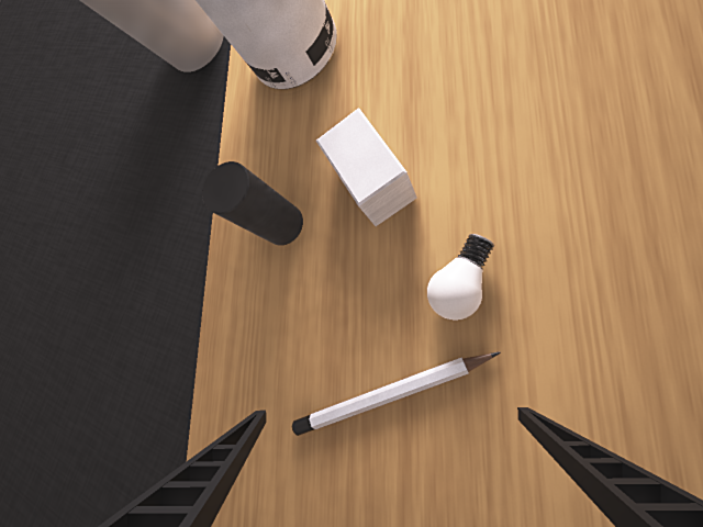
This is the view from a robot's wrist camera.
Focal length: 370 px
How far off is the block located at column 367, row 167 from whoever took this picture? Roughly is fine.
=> Around 0.19 metres.
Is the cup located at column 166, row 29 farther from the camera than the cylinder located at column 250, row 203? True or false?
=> True.
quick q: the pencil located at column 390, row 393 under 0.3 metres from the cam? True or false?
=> True.
